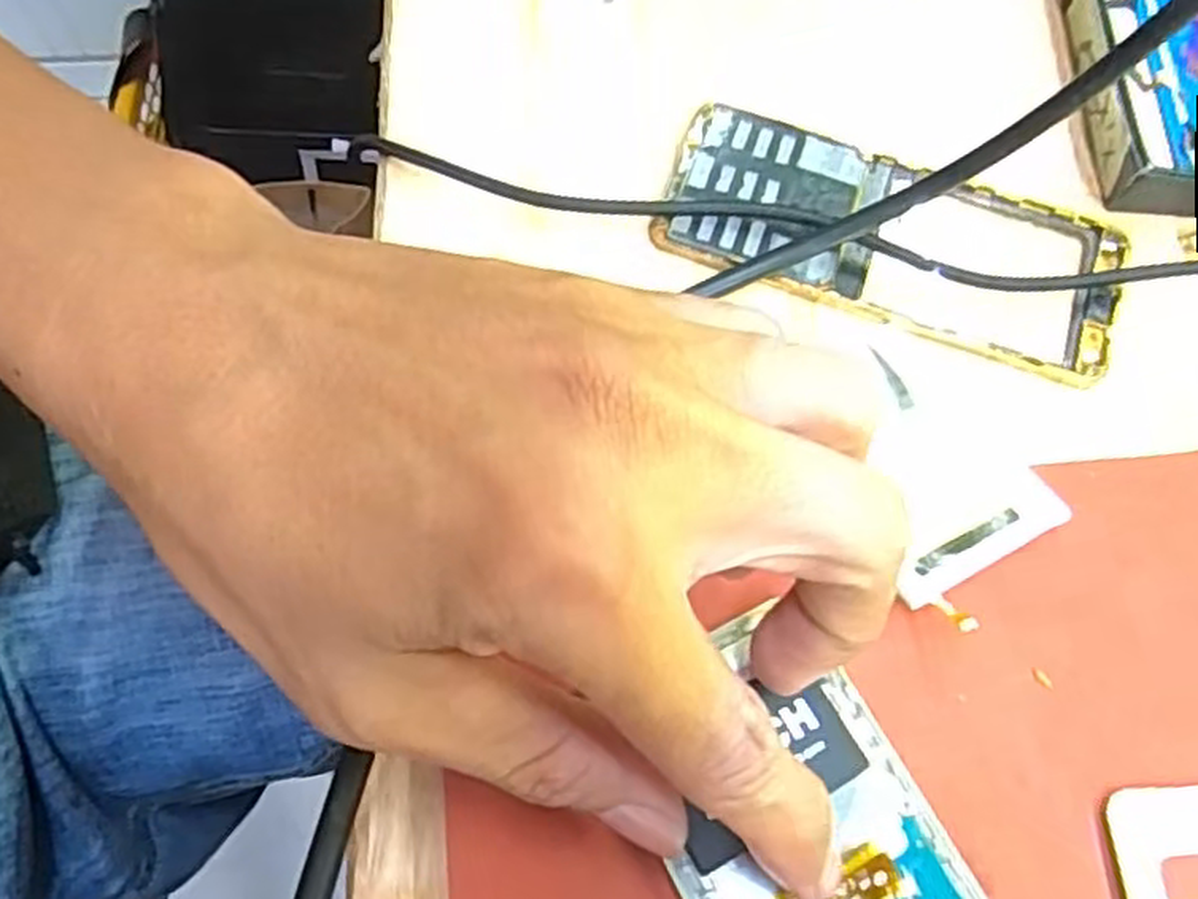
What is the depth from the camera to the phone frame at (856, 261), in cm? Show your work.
Edges: (670, 169), (1116, 312)
True span across the line of sight ~ 12.4 cm
Span in the image = sqrt((1116 - 670)**2 + (312 - 169)**2) = 468 px
Focal length ~ 950 px
Distance from the camera = focal length * true span / span in the image = 950 * 12.4 / 468 = 25.2 cm
